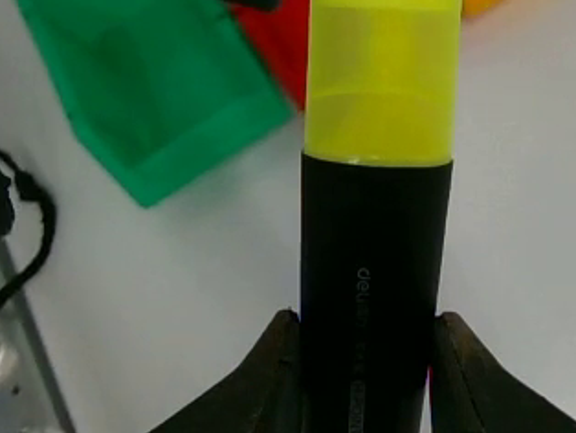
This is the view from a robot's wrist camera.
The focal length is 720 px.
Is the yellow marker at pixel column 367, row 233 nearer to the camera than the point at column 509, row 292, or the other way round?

The yellow marker at pixel column 367, row 233

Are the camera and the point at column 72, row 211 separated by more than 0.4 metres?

Yes

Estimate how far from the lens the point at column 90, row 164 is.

Approx. 0.557 metres

